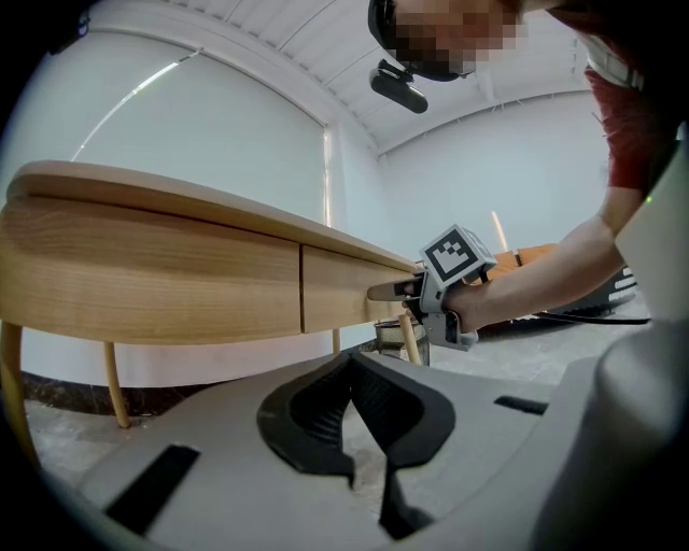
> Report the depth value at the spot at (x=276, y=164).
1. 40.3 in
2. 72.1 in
1
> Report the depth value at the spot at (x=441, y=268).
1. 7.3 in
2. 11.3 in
1
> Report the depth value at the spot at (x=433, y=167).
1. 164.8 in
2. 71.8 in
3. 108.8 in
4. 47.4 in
2
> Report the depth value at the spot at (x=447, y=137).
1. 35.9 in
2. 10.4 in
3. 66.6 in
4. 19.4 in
3
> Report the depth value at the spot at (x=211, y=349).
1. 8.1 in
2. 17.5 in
2
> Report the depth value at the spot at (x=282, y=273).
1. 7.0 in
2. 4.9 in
1
